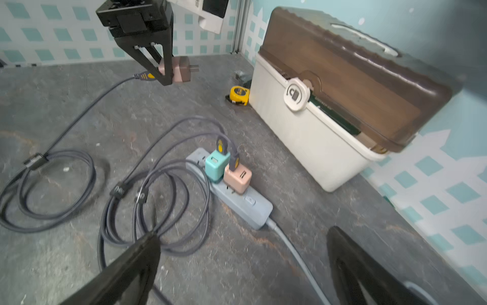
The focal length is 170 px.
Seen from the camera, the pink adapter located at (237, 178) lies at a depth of 0.259 metres.
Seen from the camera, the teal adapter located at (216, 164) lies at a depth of 0.264 metres.
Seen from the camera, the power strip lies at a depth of 0.281 metres.
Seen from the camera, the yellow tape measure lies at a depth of 0.476 metres.
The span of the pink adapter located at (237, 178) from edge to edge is 0.045 metres.
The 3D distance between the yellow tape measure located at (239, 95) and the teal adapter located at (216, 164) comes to 0.268 metres.
